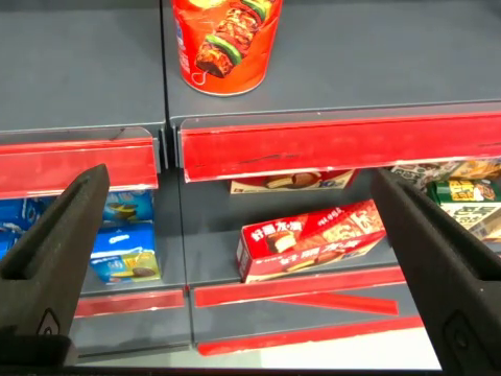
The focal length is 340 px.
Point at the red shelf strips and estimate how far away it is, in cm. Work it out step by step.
Pixel: (355, 141)
Endpoints: (366, 119), (369, 166)
Span in pixels = sqrt((369 - 366)**2 + (166 - 119)**2) = 47 px
True span ~ 3.8 cm
Depth = focal length * true span / span in pixels = 340 * 3.8 / 47 = 27.5 cm
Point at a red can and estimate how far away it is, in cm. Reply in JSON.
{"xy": [224, 42], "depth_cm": 21.8}
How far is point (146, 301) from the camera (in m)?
0.58
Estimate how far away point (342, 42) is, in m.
0.29
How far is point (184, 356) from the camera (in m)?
0.94
